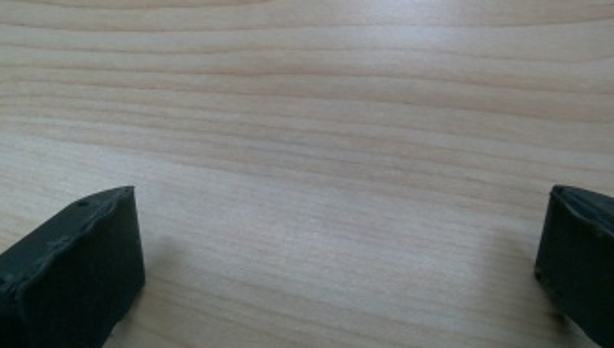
**Question:** What's the range from the camera to the spot at <26, 45>? Measure in m. A rough figure will do.
**Answer:** 0.13m

**Question:** Quick check: how far is the spot at <505, 92> from the spot at <26, 45>? Measure in m. A rough figure will do.
**Answer:** 0.15m

**Question:** Report the depth value at the spot at <380, 125>. Measure in m. A rough figure will do.
**Answer:** 0.12m

**Question:** Which one is deeper in the image, the spot at <505, 92> or the spot at <95, 252>?
**Answer:** the spot at <505, 92>

**Question:** distance camera the spot at <224, 218>
Measure in m. A rough figure will do.
**Answer:** 0.10m

**Question:** how far between the spot at <367, 17> and the spot at <95, 252>
Measure in m. A rough figure will do.
**Answer:** 0.11m

**Question:** Tell me the distance from the viewpoint to the spot at <168, 10>. Measure in m. A rough figure will do.
**Answer:** 0.14m

**Question:** Would you say the spot at <367, 17> lies more than 0.07m from where the camera is? Answer yes or no.
**Answer:** yes

